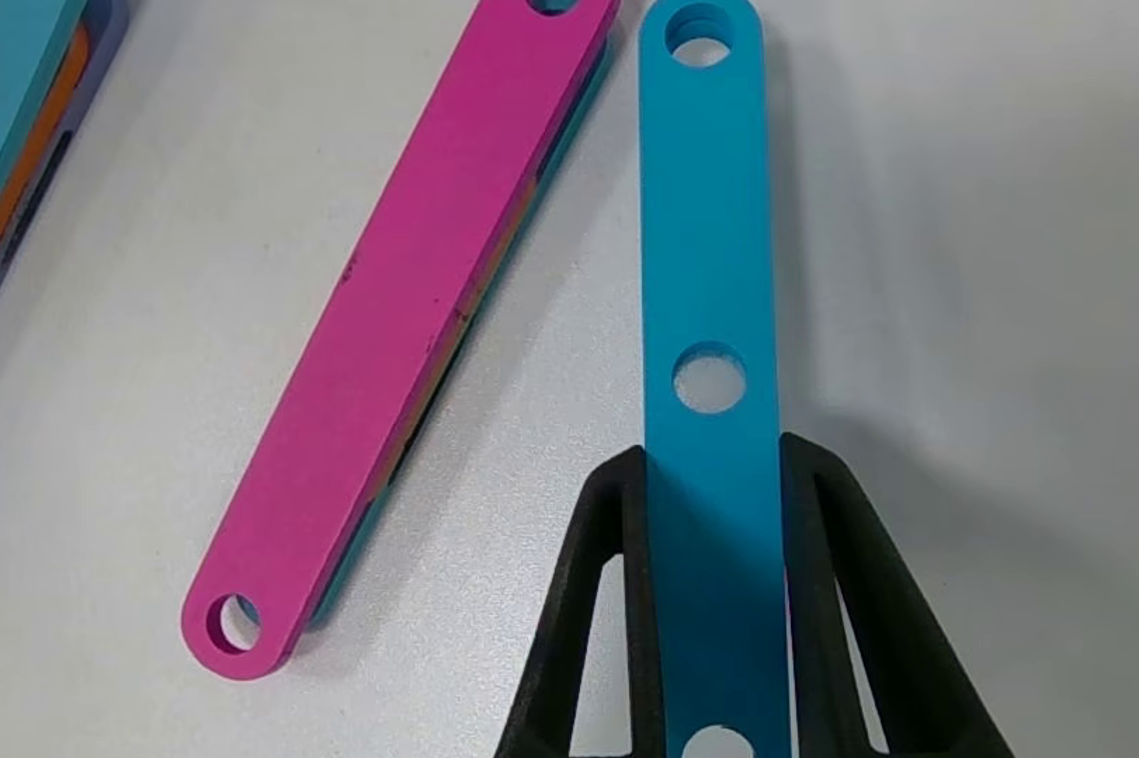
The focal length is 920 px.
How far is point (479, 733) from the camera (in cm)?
15.2
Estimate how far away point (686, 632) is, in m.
0.121
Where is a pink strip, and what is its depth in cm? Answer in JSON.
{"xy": [525, 55], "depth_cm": 13.9}
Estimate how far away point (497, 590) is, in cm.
15.1
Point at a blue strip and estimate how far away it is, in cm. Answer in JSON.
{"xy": [707, 184], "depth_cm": 12.6}
